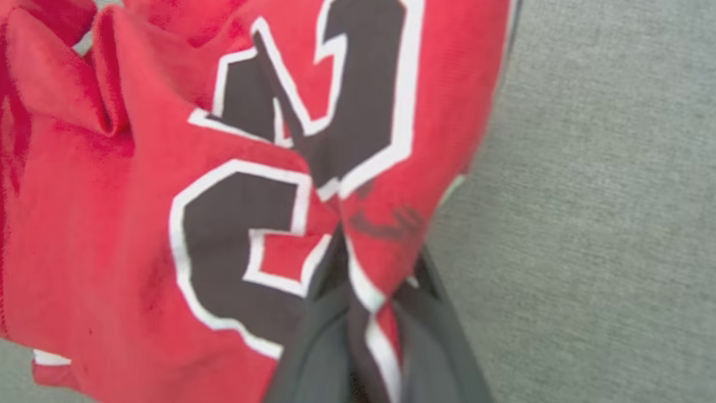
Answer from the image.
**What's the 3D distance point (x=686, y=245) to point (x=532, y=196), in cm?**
5.7 centimetres

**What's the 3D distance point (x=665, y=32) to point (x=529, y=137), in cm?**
7.3 centimetres

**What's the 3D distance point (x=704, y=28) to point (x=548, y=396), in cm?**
16.1 centimetres

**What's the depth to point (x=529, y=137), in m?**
0.189 metres

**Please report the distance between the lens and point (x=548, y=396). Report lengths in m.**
0.170 metres

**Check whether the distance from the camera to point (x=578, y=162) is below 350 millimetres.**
yep

